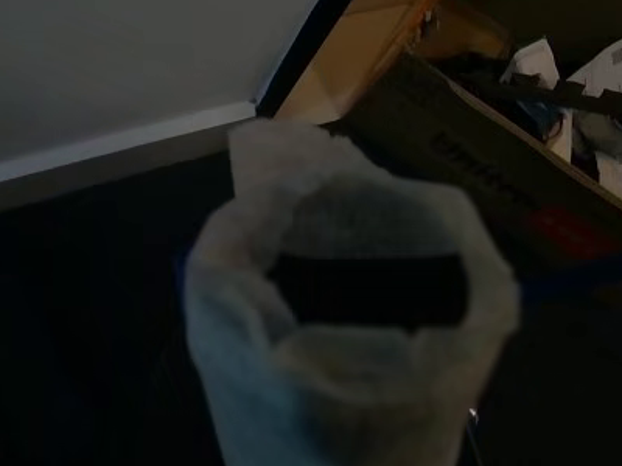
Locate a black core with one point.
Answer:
[375, 291]

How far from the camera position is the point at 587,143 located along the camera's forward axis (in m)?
0.798

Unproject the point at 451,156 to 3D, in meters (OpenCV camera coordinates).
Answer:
(0.152, -0.084, 0.706)

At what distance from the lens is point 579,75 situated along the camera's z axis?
0.767 m

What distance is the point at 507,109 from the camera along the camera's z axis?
0.777 m

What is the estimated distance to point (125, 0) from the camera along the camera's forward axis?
1.225 feet

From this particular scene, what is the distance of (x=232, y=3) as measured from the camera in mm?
432

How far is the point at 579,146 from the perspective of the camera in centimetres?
79.6

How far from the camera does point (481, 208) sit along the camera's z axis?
0.763 meters

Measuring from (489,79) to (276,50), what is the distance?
0.322 m

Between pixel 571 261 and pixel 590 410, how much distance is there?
16.4cm

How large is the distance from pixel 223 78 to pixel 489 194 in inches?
13.58

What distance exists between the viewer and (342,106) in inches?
29.48

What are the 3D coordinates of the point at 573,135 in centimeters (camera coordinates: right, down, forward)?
(31.7, -11.9, 80.1)
